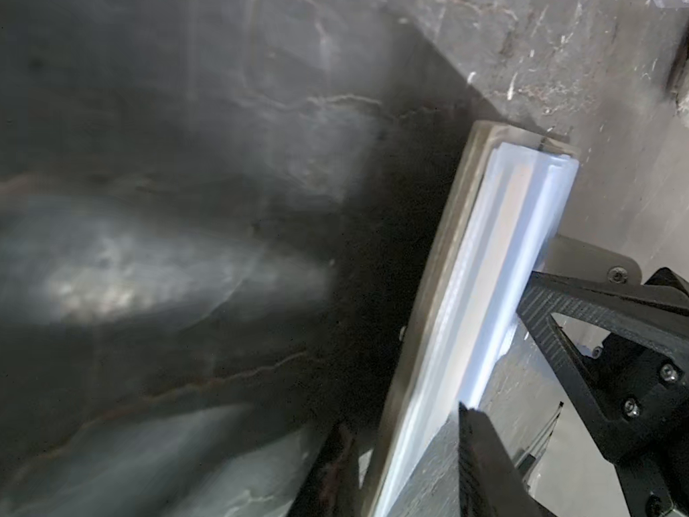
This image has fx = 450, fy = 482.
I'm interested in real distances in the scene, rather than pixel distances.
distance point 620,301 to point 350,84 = 14.4cm.
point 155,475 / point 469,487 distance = 5.4cm.
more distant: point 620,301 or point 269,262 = Point 620,301.
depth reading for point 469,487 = 8.8cm.
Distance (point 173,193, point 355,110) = 3.5cm.
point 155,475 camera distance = 8.3cm.
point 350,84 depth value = 7.7cm.
